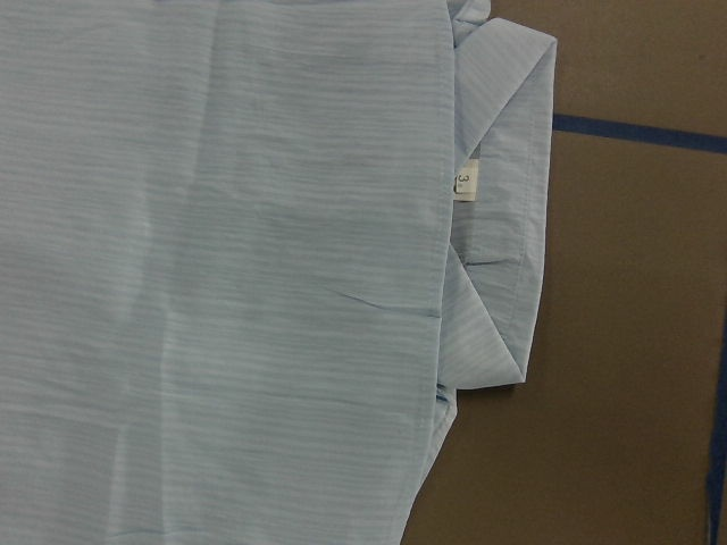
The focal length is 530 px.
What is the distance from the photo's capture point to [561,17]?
314mm

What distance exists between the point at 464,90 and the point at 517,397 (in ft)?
0.59

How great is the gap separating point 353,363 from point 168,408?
0.11 meters

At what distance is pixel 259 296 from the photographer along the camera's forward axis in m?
0.31

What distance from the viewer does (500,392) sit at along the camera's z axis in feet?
0.97

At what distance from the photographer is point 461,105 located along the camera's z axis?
30.8cm

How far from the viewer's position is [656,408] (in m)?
0.29

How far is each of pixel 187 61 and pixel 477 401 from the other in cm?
26.5

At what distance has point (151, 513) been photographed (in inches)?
11.61

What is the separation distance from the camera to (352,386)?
297 mm

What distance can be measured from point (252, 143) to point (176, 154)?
4.7 centimetres

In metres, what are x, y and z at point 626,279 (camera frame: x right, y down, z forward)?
(0.148, 0.005, 0.297)

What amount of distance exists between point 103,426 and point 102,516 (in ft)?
0.16

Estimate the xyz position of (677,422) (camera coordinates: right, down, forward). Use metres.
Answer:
(0.172, 0.084, 0.287)

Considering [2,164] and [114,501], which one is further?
[2,164]

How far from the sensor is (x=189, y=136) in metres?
0.32

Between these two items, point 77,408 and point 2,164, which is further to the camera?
point 2,164

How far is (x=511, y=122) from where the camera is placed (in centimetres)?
30.5

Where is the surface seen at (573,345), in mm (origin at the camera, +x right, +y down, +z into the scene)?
(117, 42, 295)
